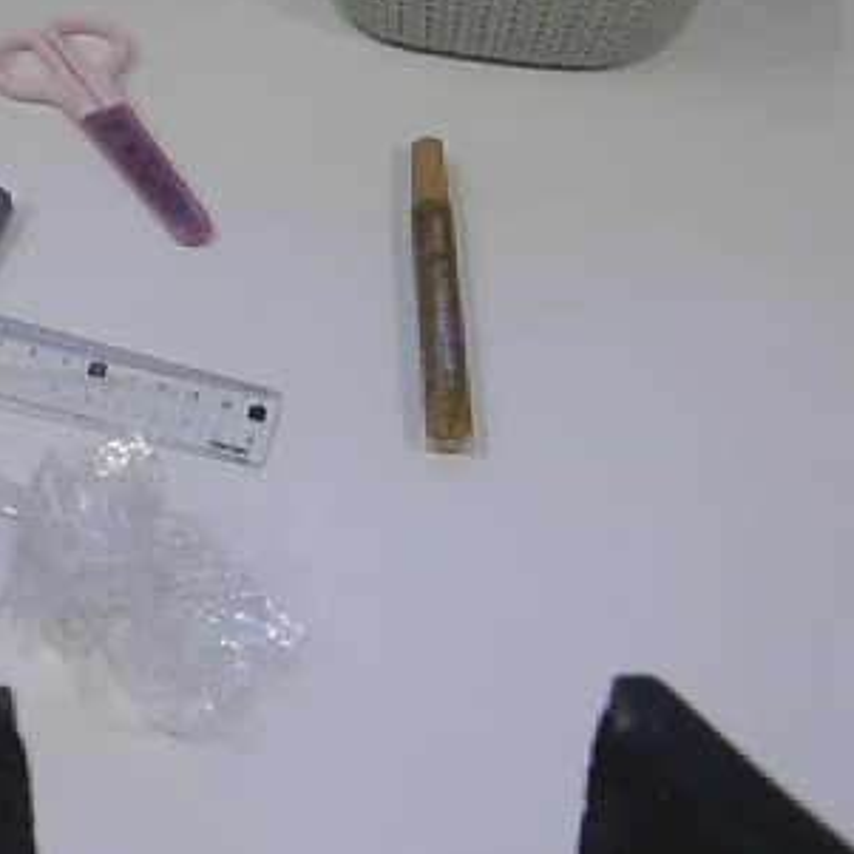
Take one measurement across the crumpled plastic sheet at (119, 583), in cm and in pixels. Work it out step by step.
True size ~ 8.8 cm
Edge pixels: (31, 476), (231, 719)
Apparent size = sqrt((231 - 31)**2 + (719 - 476)**2) = 315 px
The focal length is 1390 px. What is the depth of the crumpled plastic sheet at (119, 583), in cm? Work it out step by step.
Distance from the camera = focal length * true size / apparent size = 1390 * 8.8 / 315 = 38.8 cm
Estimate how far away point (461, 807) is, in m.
0.355
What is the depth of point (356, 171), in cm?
49.4
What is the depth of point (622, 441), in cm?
42.9
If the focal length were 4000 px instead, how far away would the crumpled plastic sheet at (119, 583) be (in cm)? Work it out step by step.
Distance from the camera = focal length * true size / apparent size = 4000 * 8.8 / 315 = 111.7 cm
